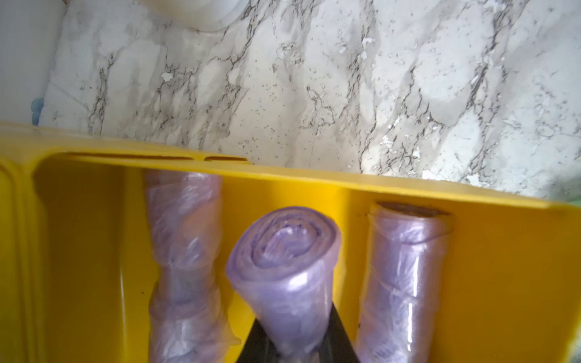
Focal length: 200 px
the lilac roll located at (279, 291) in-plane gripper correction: Left: 0.00 m / up: 0.04 m
